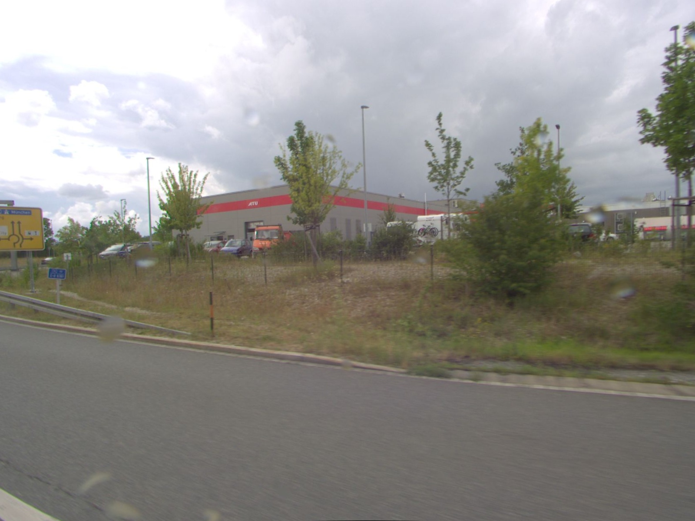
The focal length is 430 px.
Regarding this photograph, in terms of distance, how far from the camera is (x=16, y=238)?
2101 cm

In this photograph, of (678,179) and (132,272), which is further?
(132,272)

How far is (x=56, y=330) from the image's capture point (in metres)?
10.7

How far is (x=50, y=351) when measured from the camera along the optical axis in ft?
26.3

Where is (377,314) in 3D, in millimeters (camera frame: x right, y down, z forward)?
(764, 1280, 10534)

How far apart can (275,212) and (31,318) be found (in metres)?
36.1

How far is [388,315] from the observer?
1049 centimetres

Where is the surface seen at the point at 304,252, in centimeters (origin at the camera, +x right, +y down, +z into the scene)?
(-213, -41, 2151)

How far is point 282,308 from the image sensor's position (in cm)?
1214

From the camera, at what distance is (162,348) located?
8.12m

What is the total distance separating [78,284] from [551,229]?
22000 mm

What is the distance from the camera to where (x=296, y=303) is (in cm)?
1216

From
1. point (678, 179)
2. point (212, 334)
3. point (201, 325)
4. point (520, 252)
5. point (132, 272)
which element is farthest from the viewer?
point (132, 272)

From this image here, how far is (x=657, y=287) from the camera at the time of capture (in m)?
9.65

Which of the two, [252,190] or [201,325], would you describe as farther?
[252,190]

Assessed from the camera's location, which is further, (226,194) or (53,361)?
(226,194)

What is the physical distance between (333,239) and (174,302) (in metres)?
9.63

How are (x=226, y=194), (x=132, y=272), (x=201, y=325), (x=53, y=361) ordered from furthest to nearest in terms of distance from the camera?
(x=226, y=194), (x=132, y=272), (x=201, y=325), (x=53, y=361)

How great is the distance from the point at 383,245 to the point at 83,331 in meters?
13.1

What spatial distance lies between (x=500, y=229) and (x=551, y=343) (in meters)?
3.44

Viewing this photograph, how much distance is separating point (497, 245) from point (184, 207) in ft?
51.7

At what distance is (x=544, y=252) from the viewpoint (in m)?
9.67

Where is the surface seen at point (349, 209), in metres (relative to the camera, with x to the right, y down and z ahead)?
(0.32, -5.88, 50.93)
